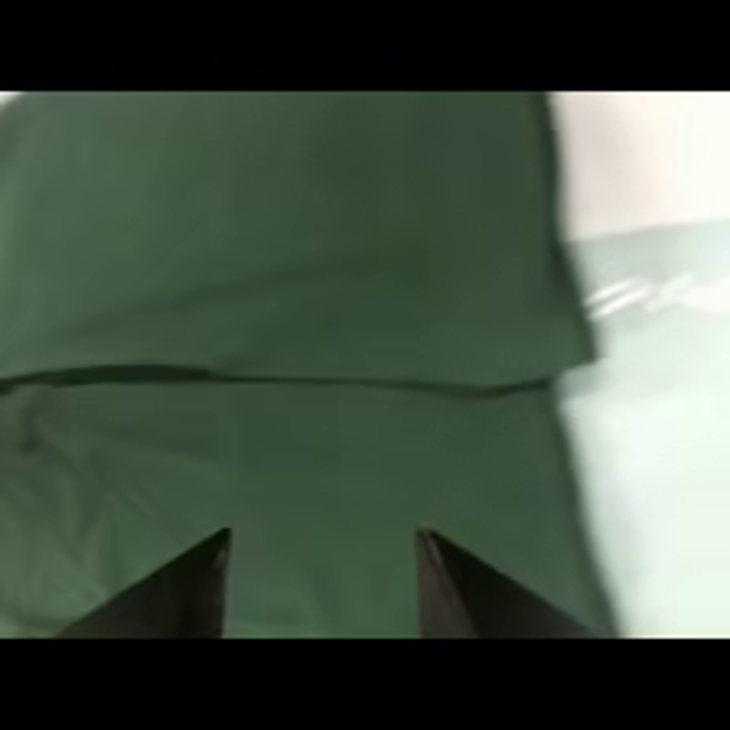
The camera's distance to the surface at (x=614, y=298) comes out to 22.2 cm.
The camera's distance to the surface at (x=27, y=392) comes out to 45.1 cm.
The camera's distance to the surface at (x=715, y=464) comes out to 21.9 cm.
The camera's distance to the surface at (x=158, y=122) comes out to 31.3 cm.
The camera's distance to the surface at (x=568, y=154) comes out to 21.6 cm.
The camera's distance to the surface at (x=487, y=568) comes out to 16.5 cm.
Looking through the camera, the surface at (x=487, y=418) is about 26.1 cm away.
